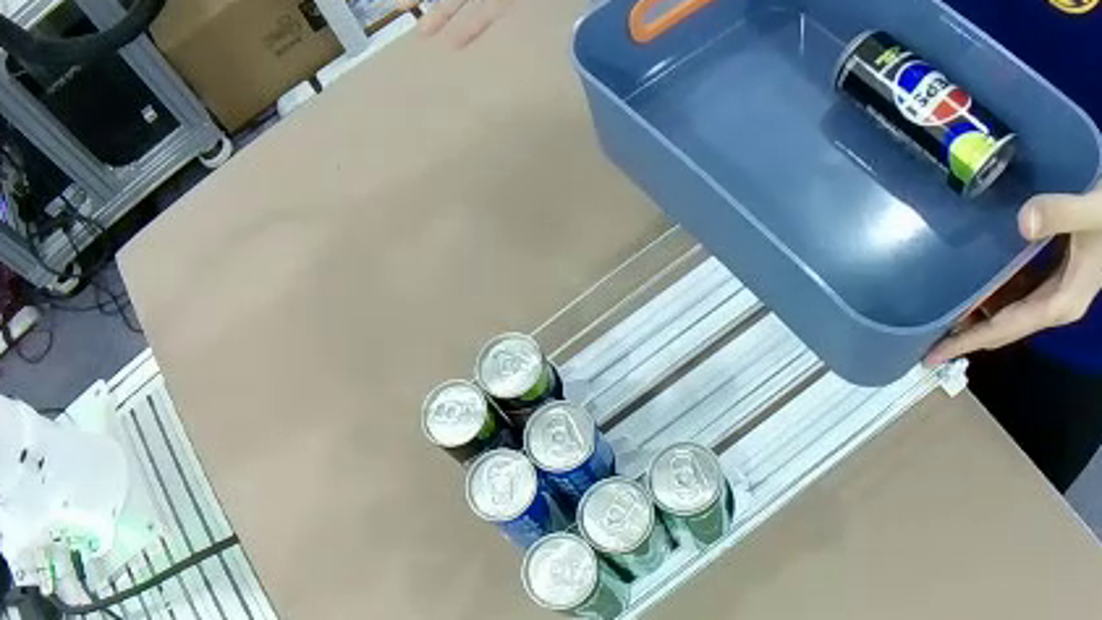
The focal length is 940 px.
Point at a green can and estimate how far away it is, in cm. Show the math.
Location: (687, 477)
Endpoints: (660, 510), (723, 479)
Size in pixels = √((723 - 660)² + (510 - 479)²) = 70 px
Real size ≈ 4.7 cm
Distance = focal length × real size / size in pixels = 940 × 4.7 / 70 = 63.1 cm
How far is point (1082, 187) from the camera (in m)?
0.508
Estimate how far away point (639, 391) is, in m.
0.800
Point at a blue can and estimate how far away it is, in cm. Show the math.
Location: (506, 495)
Endpoints: (481, 515), (540, 482)
Size in pixels = √((540 - 481)² + (515 - 482)²) = 68 px
Real size ≈ 4.8 cm
Distance = focal length × real size / size in pixels = 940 × 4.8 / 68 = 66.4 cm
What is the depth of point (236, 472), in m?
0.827
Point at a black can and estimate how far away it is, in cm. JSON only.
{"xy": [883, 77], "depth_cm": 54.2}
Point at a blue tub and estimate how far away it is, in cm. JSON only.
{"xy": [710, 53], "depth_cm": 61.4}
